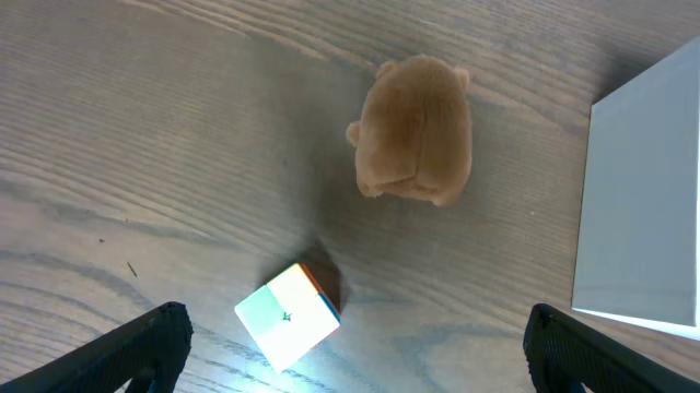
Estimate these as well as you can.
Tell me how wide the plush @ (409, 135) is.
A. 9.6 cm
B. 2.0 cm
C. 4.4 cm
A
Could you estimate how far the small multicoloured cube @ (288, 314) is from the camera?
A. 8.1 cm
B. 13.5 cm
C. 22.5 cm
C
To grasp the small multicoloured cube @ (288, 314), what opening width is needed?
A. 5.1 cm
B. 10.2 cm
A
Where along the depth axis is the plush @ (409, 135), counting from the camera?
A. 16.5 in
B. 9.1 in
B
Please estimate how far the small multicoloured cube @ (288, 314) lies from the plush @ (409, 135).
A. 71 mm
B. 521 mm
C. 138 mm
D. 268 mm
C
